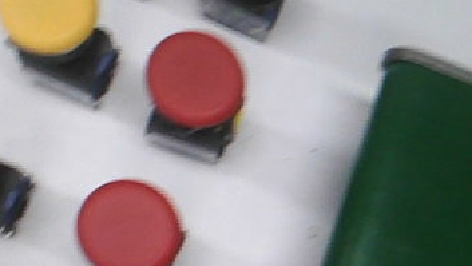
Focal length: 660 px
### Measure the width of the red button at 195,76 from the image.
3.6cm

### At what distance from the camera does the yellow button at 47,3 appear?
24.7cm

